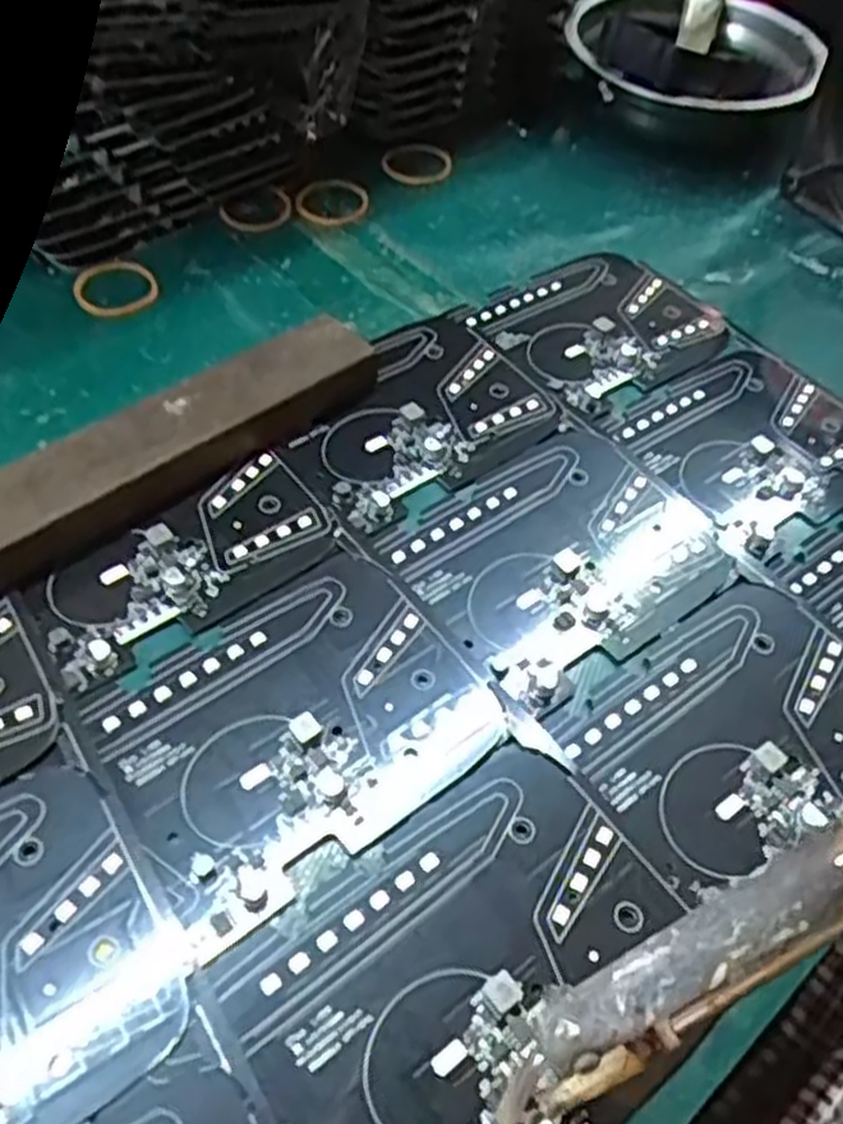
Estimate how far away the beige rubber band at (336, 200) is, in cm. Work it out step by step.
Edges: (294, 203), (369, 203)
Actual span ≈ 3.3 cm
Apparent span = 369 − 294 = 75 px
Focal length ≈ 890 px
Depth = focal length × actual span ÷ apparent span = 890 × 3.3 ÷ 75 = 39.2 cm
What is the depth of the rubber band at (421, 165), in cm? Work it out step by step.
Edges: (381, 166), (452, 163)
Actual span ≈ 3.4 cm
Apparent span = √((452 − 381)² + (166 − 163)²) = 71 px
Depth = focal length × actual span ÷ apparent span = 890 × 3.4 ÷ 71 = 42.6 cm
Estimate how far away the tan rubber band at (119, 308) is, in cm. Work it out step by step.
Edges: (71, 289), (159, 289)
Actual span ≈ 3.4 cm
Apparent span = 159 − 71 = 88 px
Depth = focal length × actual span ÷ apparent span = 890 × 3.4 ÷ 88 = 34.4 cm
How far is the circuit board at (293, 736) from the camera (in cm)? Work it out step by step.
Edges: (160, 877), (464, 662)
Actual span ≈ 10.0 cm
Apparent span = √((464 − 160)² + (877 − 662)²) = 372 px
Depth = focal length × actual span ÷ apparent span = 890 × 10.0 ÷ 372 = 23.9 cm
